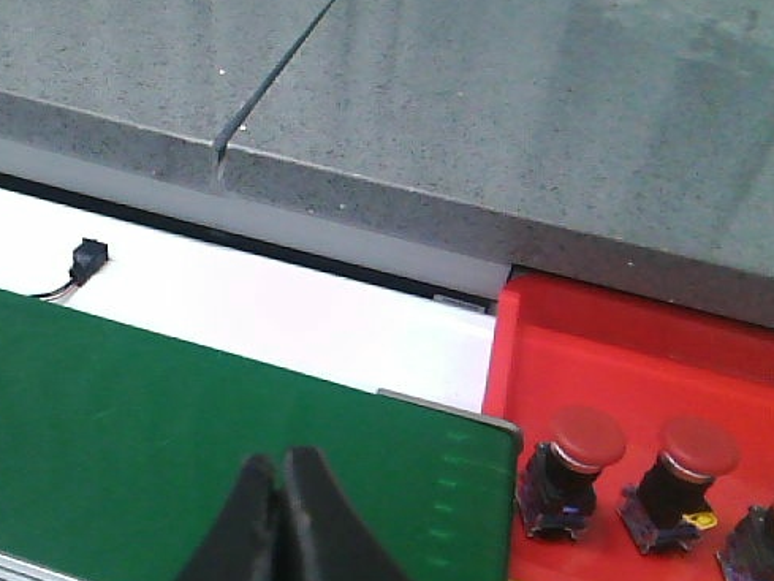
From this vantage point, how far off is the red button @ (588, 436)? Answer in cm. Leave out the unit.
40.0

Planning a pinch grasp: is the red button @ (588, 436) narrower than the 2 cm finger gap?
Nope

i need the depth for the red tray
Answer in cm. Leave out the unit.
55.8

